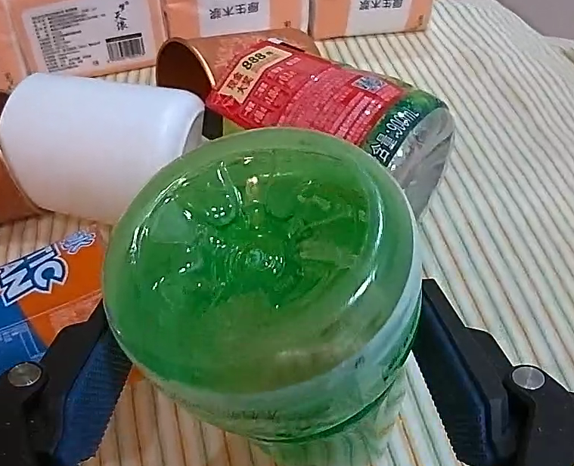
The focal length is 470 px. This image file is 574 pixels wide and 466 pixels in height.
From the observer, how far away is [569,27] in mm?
912

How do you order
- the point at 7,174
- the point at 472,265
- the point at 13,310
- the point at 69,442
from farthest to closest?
1. the point at 472,265
2. the point at 7,174
3. the point at 13,310
4. the point at 69,442

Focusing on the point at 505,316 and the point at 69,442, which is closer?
the point at 69,442

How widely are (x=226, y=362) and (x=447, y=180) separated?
0.230m

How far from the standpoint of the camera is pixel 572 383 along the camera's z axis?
0.191 m

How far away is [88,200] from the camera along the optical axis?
0.206 meters

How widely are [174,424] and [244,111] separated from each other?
142 mm

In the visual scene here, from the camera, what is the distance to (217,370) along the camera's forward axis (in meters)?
0.072

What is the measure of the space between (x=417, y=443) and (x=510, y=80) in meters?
0.288

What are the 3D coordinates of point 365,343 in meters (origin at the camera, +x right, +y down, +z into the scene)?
(0.013, 0.019, 0.076)

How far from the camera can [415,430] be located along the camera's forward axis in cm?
18.3

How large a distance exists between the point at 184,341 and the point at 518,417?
0.060 m

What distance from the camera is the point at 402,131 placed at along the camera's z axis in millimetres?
170

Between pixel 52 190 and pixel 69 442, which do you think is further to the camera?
pixel 52 190

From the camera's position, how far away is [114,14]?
0.293 metres

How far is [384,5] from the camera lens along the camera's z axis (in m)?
0.343

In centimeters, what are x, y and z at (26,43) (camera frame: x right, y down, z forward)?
(-19.6, -13.4, 28.6)

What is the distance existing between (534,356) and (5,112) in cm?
28.6

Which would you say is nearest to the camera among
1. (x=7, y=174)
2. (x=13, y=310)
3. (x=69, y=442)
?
(x=69, y=442)

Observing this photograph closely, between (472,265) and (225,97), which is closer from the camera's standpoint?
(225,97)

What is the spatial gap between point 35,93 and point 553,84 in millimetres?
378

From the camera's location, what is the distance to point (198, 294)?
81mm

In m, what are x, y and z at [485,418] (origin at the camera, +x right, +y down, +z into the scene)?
(0.034, 0.034, 0.072)
